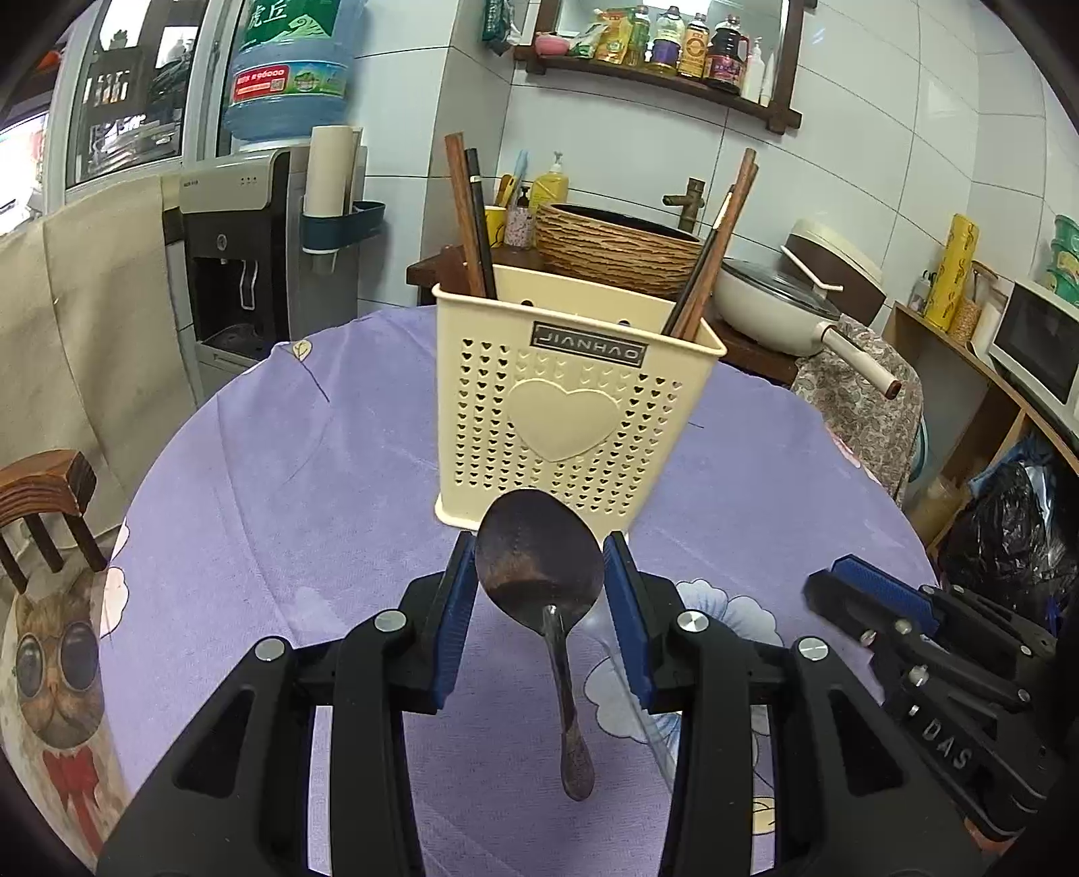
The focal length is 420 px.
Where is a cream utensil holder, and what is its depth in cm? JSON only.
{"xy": [567, 424], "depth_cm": 21.1}
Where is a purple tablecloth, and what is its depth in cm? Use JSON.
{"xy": [303, 472], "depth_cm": 27.3}
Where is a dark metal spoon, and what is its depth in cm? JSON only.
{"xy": [540, 571], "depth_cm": 10.8}
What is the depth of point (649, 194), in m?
0.963
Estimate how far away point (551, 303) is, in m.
0.240
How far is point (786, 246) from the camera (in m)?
0.851
